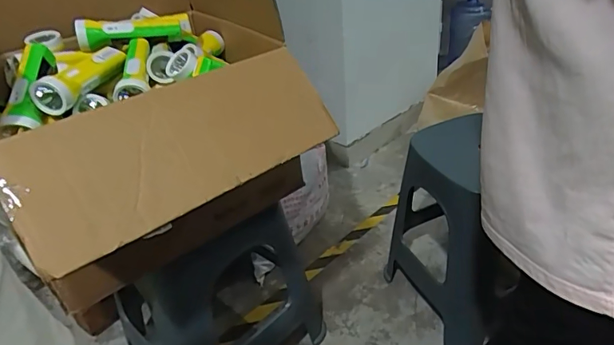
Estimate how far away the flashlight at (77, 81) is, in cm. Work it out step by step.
Endpoints: (33, 102), (125, 56)
Physical size ≈ 16.0 cm
Size in the image = √((125 − 33)² + (102 − 56)²) = 103 px
Focal length ≈ 450 px
Depth = focal length × physical size ÷ size in the image = 450 × 16.0 ÷ 103 = 69.9 cm
